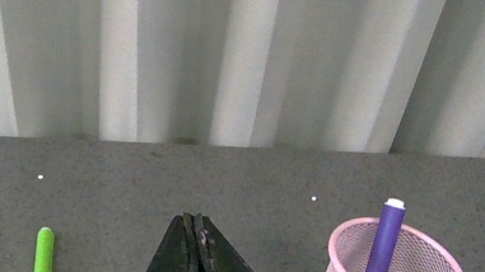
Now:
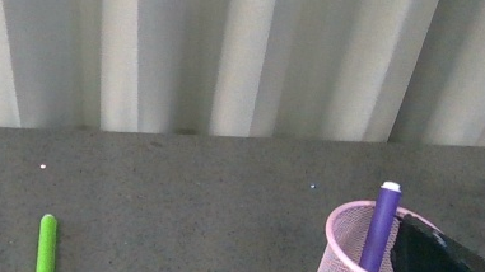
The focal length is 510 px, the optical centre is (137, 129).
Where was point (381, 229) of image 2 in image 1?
[384, 247]
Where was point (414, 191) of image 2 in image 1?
[417, 203]
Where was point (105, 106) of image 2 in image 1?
[103, 115]
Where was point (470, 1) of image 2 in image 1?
[473, 12]
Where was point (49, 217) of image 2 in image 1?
[45, 230]
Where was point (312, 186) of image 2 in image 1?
[313, 198]
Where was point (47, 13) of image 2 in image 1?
[46, 21]
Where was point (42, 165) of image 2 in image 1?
[40, 176]
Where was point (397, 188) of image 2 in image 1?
[402, 205]
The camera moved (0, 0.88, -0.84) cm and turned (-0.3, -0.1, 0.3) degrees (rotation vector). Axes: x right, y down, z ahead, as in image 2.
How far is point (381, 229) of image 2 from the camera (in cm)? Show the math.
In image 1: (384, 247)
Lens distortion: small
Corrected for the turn = (384, 247) rotated by (0.3, 0.1, -0.3) degrees = (385, 243)
Parallax in y = 243 - 229 = 14 px
Pixels from centre = 243 - 129 = 114 px
Depth = (focal length × move down - pixels from centre × move ahead) / parallax = (510 × 0.88 - 114 × (-0.84)) / 14 = (448.8 - (-95.76)) / 14 = 544.56 / 14 = 38.9 cm
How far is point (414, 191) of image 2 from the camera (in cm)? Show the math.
In image 1: (417, 203)
Lens distortion: small
Corrected for the turn = (417, 203) rotated by (0.3, 0.1, -0.3) degrees = (418, 199)
Parallax in y = 199 - 191 = 8 px, too small to triangulate
Estimated depth ≈ 58.5 cm
